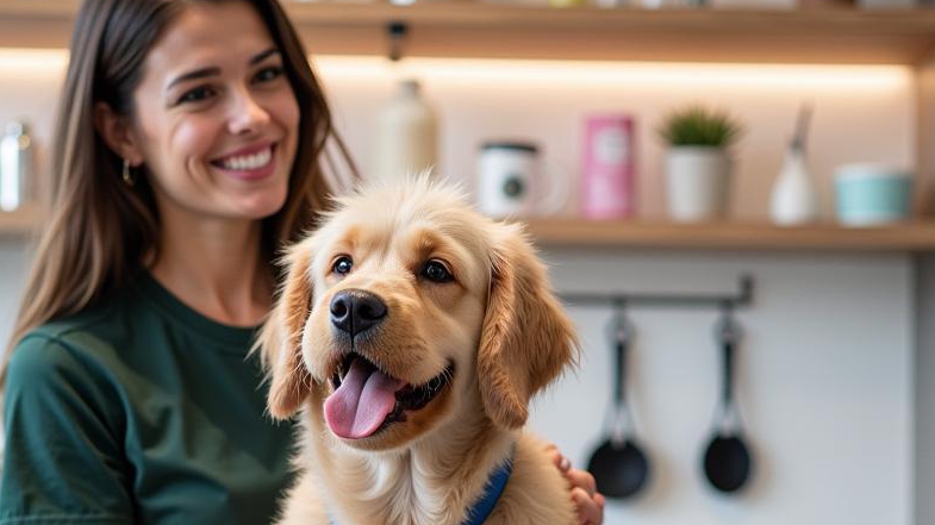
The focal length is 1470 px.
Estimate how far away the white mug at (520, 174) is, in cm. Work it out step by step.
Endpoints: (476, 185), (564, 185)
True size: about 17.8 cm
Apparent size = 564 - 476 = 88 px
Distance from the camera = focal length * true size / apparent size = 1470 * 17.8 / 88 = 297.3 cm
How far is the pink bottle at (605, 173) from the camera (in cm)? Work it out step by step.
Endpoints: (609, 114), (608, 219)
True size: about 21.5 cm
Apparent size = sqrt((609 - 608)^2 + (219 - 114)^2) = 105 px
Distance from the camera = focal length * true size / apparent size = 1470 * 21.5 / 105 = 301.0 cm
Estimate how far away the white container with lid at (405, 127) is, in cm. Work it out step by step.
Endpoints: (409, 78), (409, 175)
True size: about 19.2 cm
Apparent size = 175 - 78 = 97 px
Distance from the camera = focal length * true size / apparent size = 1470 * 19.2 / 97 = 291.0 cm
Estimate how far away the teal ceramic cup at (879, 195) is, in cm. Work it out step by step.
Endpoints: (834, 195), (913, 195)
True size: about 15.9 cm
Apparent size = 913 - 834 = 79 px
Distance from the camera = focal length * true size / apparent size = 1470 * 15.9 / 79 = 295.9 cm
